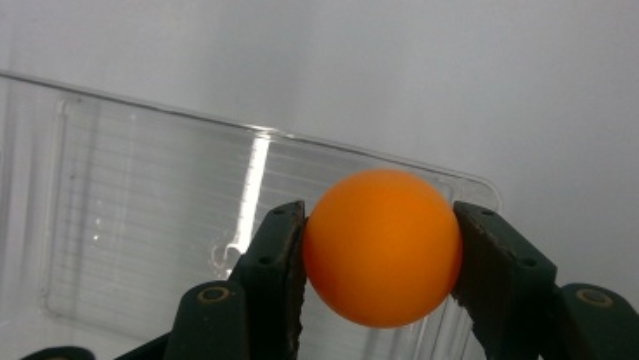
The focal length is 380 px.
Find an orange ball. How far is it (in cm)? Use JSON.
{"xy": [383, 234], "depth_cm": 7.8}
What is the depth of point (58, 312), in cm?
26.8
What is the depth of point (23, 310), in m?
0.27
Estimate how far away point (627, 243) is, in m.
0.21
